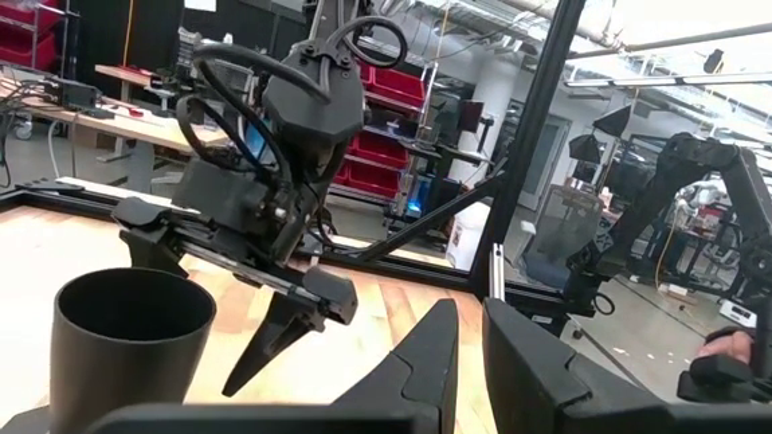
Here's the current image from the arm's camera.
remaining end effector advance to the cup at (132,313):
5.9 in.
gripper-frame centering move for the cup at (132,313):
Left: 8.1 in, down: 3.2 in.
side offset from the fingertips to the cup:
Left: 8.1 in.
